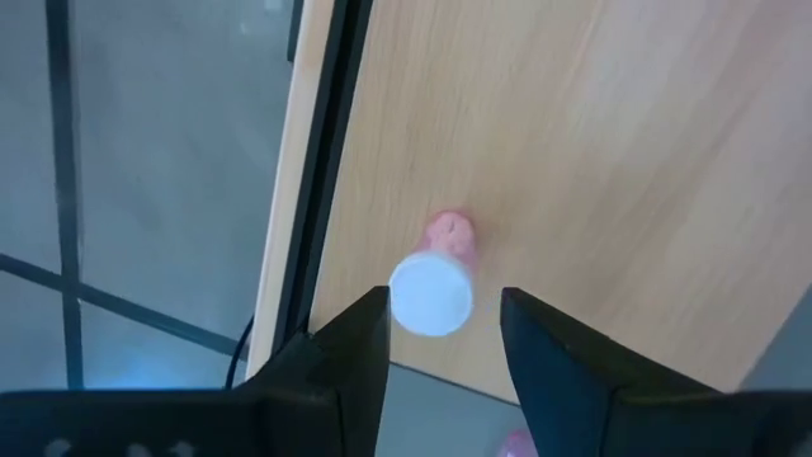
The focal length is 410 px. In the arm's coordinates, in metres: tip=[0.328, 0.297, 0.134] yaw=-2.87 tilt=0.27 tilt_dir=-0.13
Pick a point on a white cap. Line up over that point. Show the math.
White cap: at (429, 281)
Spot straight below the gripper: (453, 289)
Error right in the picture ≈ -0.007 m
Error up in the picture ≈ 0.002 m
Picture right, in the arm's axes = (cos(yaw), sin(yaw)) = (cos(-2.87), sin(-2.87)) = (-0.963, -0.268)
Picture up, in the arm's axes = (-sin(yaw), cos(yaw)) = (0.268, -0.963)
Move = error right × picture right + error up × picture up = -0.007 × (-0.963, -0.268) + 0.002 × (0.268, -0.963) = (0.007, 0.000) m
Goal = tip + move = (0.328, 0.297) + (0.007, 0.000) = (0.335, 0.297) m
Distance to move = √(0.007² + 0.000²) = 0.007 m
Already lined up (within 0.02 m)? 0.007 < 0.02, so yes
